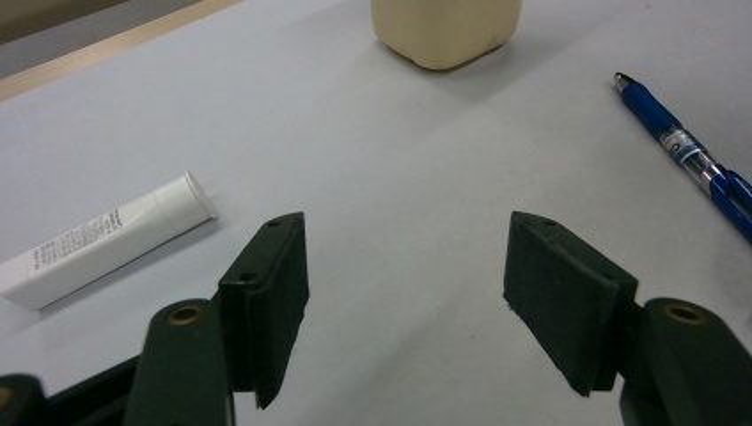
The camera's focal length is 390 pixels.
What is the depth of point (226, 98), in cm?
26.6
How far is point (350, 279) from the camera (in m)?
0.17
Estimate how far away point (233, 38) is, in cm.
32.0
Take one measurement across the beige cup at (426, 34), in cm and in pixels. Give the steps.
True size ≈ 9.2 cm
Edges: (376, 34), (511, 34)
Size in pixels = 511 − 376 = 135 px
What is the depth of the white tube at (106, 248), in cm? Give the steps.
True size ≈ 2.4 cm
Edges: (92, 219), (115, 267)
Size in pixels = √((115 − 92)² + (267 − 219)²) = 53 px
Distance from the camera = focal length × true size ÷ size in pixels = 390 × 2.4 ÷ 53 = 17.7 cm
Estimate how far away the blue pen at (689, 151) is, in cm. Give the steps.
True size ≈ 1.4 cm
Edges: (677, 163), (699, 143)
Size in pixels = √((699 − 677)² + (163 − 143)²) = 30 px
Distance from the camera = focal length × true size ÷ size in pixels = 390 × 1.4 ÷ 30 = 18.2 cm
